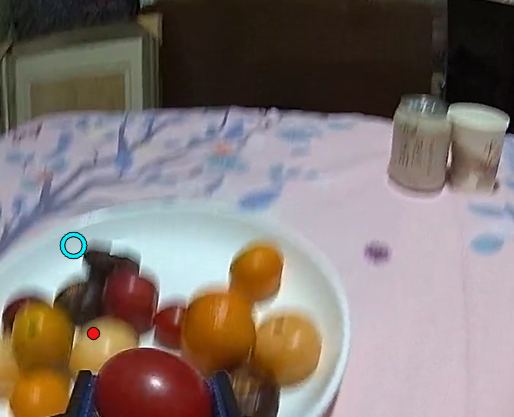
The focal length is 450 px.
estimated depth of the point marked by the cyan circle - 0.347 m
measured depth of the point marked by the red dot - 0.243 m
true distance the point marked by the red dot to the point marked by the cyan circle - 0.125 m
